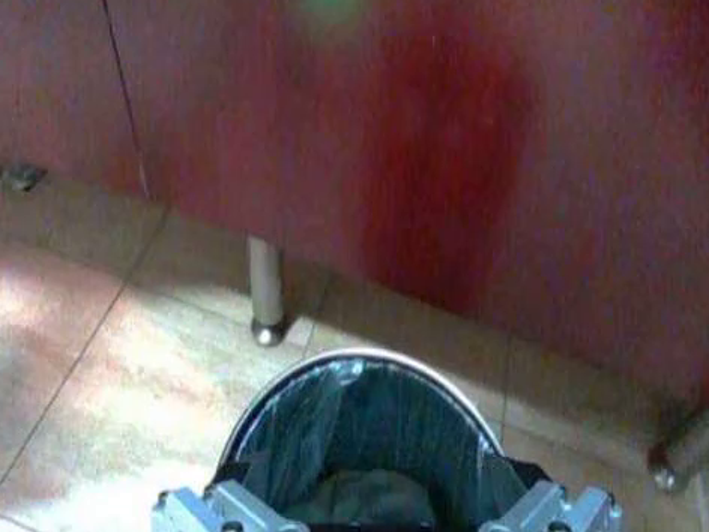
**Question:** How far from the camera would you say the surface at (134, 47) is? I need it in m.
**Answer:** About 0.495 meters

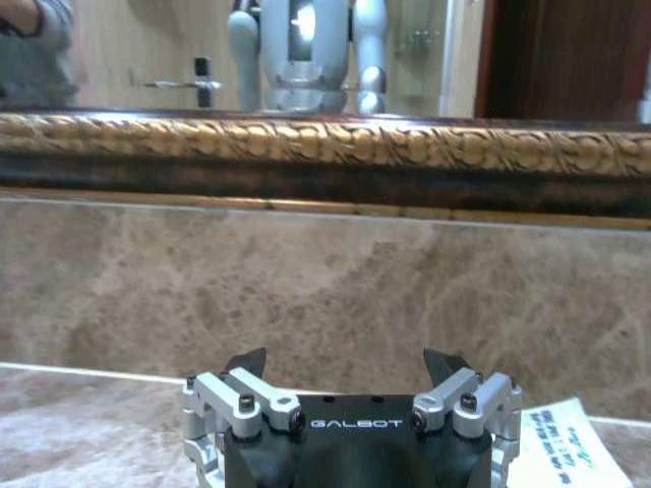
**Question:** How far from the camera would you say the surface at (334, 137) is? I need it in m.
**Answer:** About 0.243 meters

